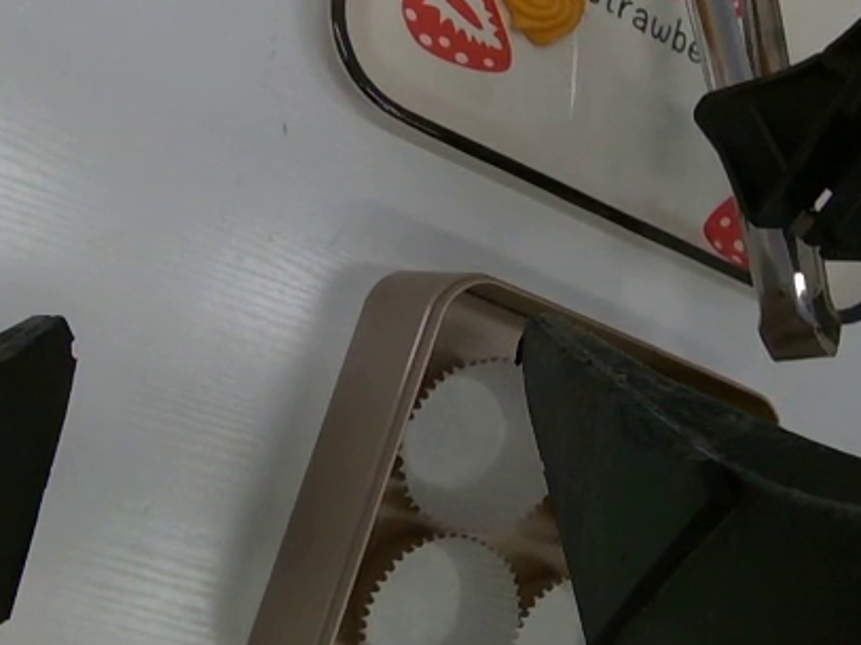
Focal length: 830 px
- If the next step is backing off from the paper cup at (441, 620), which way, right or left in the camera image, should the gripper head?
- left
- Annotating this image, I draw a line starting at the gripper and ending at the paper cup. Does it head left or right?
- right
